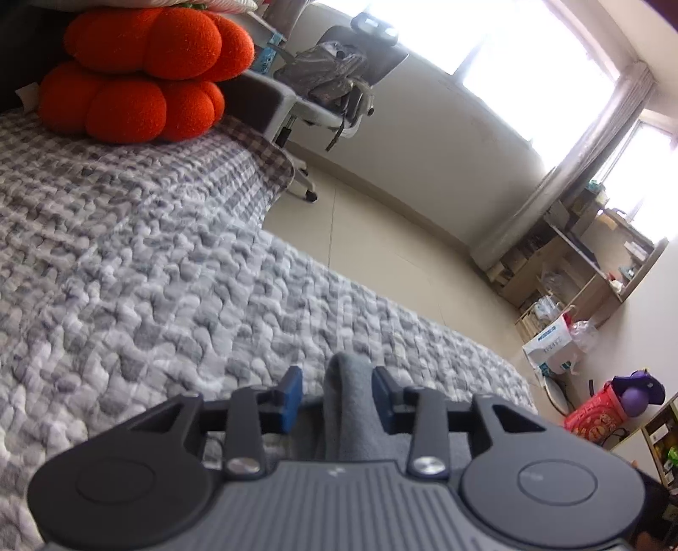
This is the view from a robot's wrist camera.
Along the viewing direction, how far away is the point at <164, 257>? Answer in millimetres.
233 millimetres or so.
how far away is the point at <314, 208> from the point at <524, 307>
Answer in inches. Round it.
About 72 inches apart.
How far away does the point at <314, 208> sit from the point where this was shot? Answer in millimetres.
It's 1558 millimetres away.
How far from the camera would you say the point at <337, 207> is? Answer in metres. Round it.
The point at <337, 207> sits about 1.74 metres away.
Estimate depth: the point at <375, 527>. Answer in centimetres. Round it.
The depth is 4 centimetres.
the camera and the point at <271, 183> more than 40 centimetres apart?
yes
